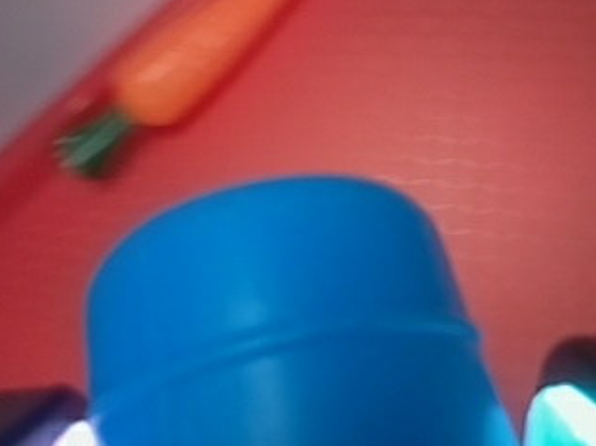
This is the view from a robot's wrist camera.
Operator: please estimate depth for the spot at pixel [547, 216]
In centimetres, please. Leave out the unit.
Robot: 21.6
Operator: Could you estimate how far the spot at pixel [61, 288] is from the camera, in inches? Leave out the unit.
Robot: 10.2
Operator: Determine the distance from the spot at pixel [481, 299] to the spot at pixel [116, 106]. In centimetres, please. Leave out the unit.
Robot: 16.3
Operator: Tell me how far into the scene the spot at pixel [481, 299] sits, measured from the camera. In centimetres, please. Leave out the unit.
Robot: 21.8
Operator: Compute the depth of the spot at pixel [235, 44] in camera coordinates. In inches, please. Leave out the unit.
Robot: 9.6
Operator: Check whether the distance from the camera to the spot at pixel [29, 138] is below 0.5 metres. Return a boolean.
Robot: true
